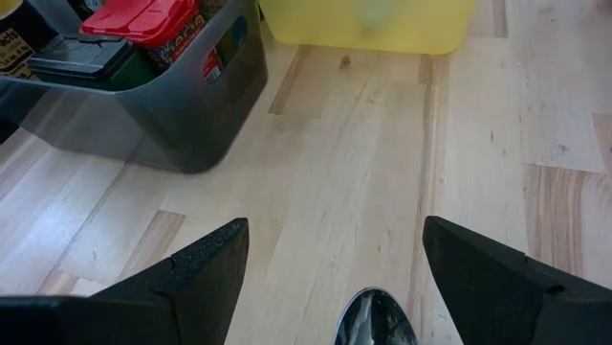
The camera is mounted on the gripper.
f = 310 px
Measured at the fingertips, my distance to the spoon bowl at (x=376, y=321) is 0.050 meters.
